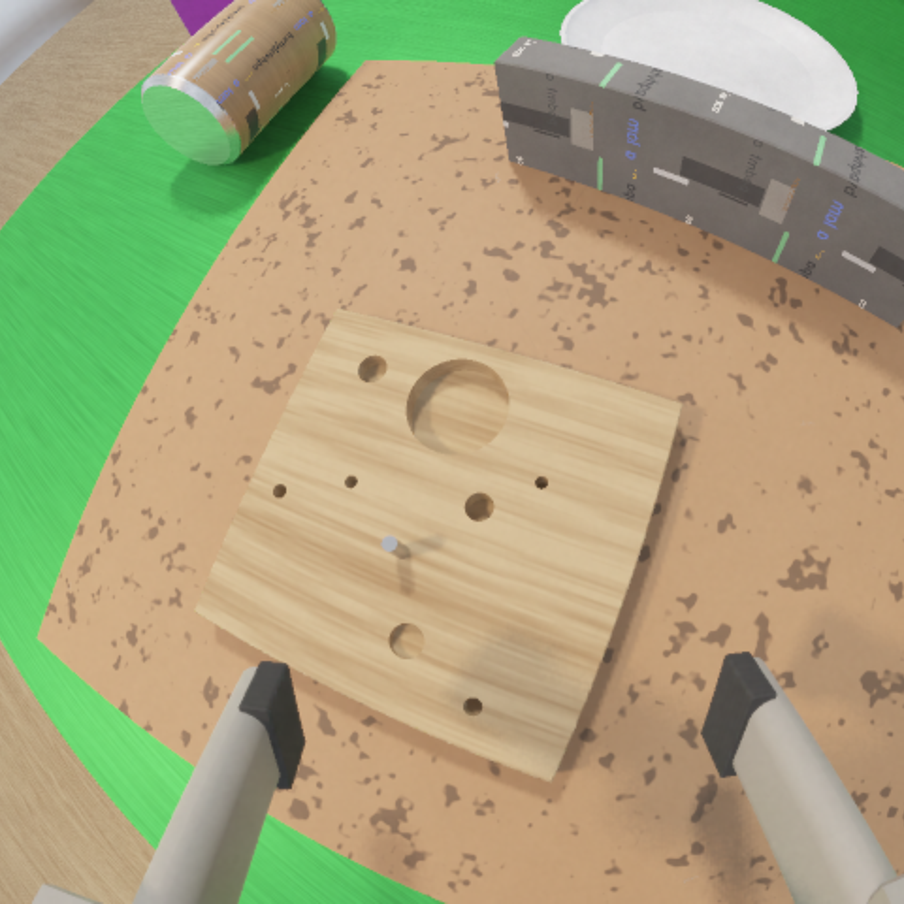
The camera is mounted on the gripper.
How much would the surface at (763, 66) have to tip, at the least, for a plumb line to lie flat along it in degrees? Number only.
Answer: 90
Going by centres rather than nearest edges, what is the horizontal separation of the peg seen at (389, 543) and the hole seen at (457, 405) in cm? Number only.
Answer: 5
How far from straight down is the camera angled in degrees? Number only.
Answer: 22
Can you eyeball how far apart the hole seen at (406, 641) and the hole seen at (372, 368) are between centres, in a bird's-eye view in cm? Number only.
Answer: 10
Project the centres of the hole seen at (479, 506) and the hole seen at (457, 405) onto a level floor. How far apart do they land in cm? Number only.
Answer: 4
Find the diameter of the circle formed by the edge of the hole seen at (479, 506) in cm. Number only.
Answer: 1
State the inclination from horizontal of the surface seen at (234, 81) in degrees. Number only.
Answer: 65
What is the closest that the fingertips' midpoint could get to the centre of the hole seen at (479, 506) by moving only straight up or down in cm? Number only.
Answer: 6
